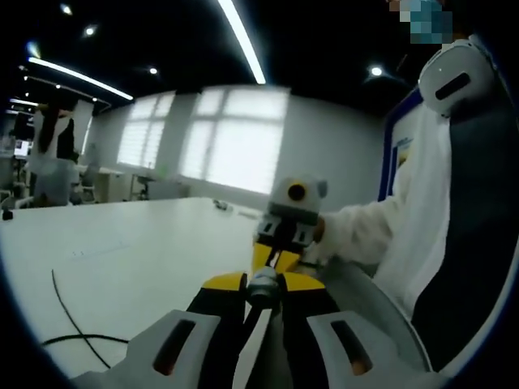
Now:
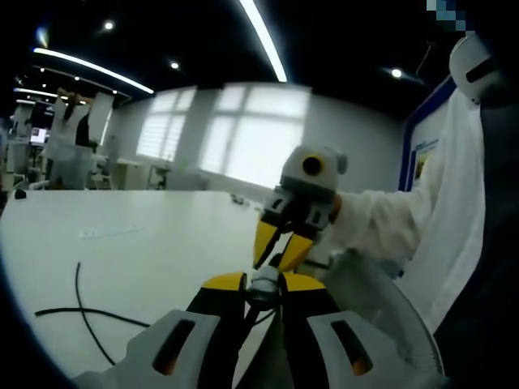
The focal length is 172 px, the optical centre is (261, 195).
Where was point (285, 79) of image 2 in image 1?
[263, 81]
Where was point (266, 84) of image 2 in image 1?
[244, 87]
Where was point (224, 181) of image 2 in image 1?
[205, 187]
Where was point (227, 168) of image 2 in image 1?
[208, 173]
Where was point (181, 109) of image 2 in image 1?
[160, 114]
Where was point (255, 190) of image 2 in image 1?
[237, 194]
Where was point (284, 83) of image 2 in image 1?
[262, 85]
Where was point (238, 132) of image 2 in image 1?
[218, 136]
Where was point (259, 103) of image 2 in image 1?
[237, 106]
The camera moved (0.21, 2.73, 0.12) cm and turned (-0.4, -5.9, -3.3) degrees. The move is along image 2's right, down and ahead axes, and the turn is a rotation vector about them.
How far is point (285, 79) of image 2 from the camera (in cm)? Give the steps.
Match in image 1: (263, 81)
Lens distortion: too large to triangulate
Estimated depth ≈ 200.2 cm
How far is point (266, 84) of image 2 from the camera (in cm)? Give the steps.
Match in image 1: (244, 87)
Lens distortion: too large to triangulate
Estimated depth ≈ 242.7 cm
